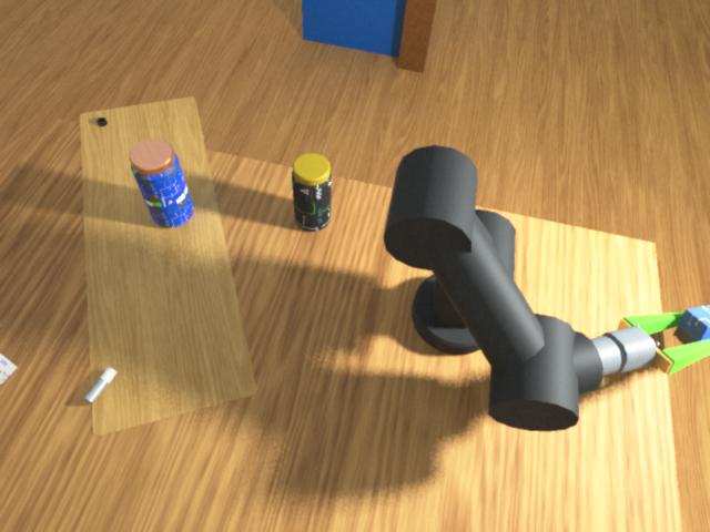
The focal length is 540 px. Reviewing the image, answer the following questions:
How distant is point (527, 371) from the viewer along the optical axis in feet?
1.97

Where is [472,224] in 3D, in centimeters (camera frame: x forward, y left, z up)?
(59.3, -12.9, 4.6)

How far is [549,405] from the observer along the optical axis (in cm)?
58.2

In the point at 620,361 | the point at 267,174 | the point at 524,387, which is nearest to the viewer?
the point at 524,387

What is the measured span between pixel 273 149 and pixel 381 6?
0.79 m

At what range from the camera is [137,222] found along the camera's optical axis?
0.90 metres

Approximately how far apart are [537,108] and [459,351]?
72.47 inches

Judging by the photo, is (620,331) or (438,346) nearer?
(620,331)

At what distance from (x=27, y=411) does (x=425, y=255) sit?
570 millimetres

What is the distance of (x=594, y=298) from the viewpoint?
2.831 feet

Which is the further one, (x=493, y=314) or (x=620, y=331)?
(x=620, y=331)

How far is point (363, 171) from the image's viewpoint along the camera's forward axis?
206.3cm

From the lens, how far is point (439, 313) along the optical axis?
77.8 cm

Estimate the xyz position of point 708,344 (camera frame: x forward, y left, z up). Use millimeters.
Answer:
(689, -453, -100)

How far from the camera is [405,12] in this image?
2.19 metres

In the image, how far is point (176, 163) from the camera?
0.81 metres

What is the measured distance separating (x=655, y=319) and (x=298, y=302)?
1.650ft
